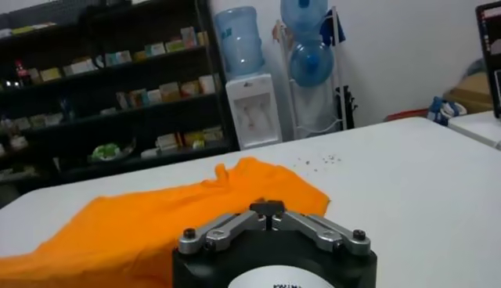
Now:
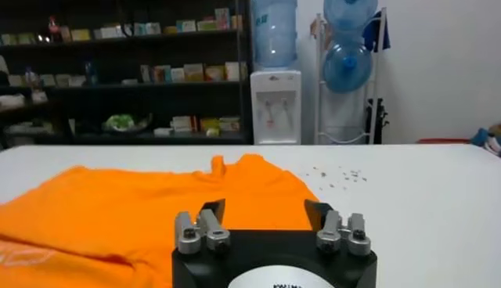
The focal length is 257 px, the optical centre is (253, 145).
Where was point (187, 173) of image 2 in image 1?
[196, 183]
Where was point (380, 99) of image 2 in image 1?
[346, 86]
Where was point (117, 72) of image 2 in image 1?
[93, 104]
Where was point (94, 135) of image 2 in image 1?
[81, 169]
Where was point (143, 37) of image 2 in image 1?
[115, 67]
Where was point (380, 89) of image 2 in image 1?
[344, 78]
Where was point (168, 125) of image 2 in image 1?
[154, 146]
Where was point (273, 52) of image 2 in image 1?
[242, 60]
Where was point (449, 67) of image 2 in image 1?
[400, 48]
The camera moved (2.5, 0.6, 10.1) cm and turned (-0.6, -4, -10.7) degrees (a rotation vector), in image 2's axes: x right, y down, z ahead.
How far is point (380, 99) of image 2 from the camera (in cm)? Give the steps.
Match in image 1: (346, 86)
Lens distortion: small
With the camera's turn undone = (346, 86) rotated by (0.6, 4, 10.7) degrees = (377, 102)
Parallax in x = 377 - 380 = -3 px, too small to triangulate
Depth by eye: about 171.0 cm
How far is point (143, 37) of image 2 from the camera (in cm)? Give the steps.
Match in image 1: (115, 67)
Lens distortion: small
With the camera's turn undone = (115, 67) rotated by (0.6, 4, 10.7) degrees = (153, 45)
Parallax in x = 153 - 143 = 10 px
Pixels from centre = 153 - 253 = -100 px
Depth = (focal length * move right - pixels from centre * move ahead) / parallax = (257 * 2.5 - (-100) * 10.1) / 10 = (642.5 - (-1010)) / 10 = 1652.5 / 10 = 165.2 cm
